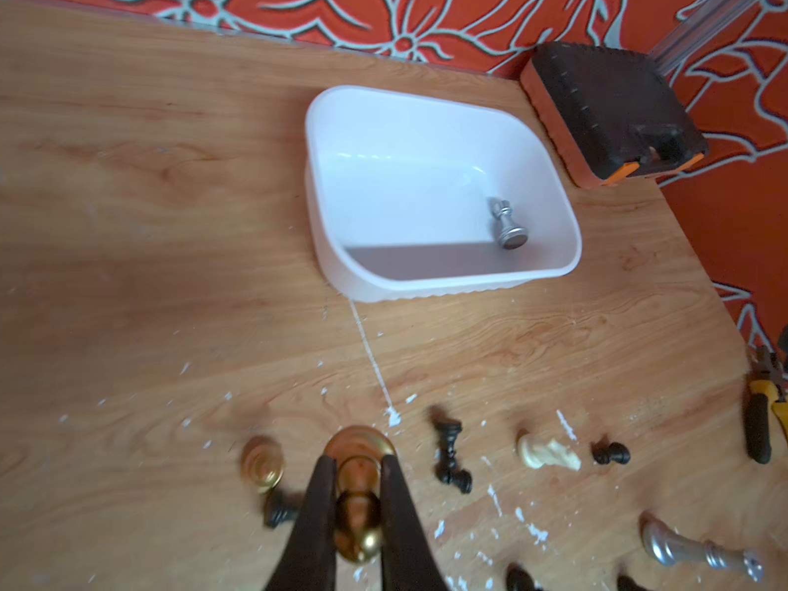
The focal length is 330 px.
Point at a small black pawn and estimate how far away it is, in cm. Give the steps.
Position in the image: (615, 453)
Opposite edges: (592, 453), (629, 453)
Apparent span = 629 - 592 = 37 px
Real span ≈ 3.3 cm
Depth = focal length × real span / apparent span = 330 × 3.3 / 37 = 29.4 cm
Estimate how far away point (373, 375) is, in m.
0.260
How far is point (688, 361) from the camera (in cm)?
39.8
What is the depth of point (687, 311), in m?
0.435
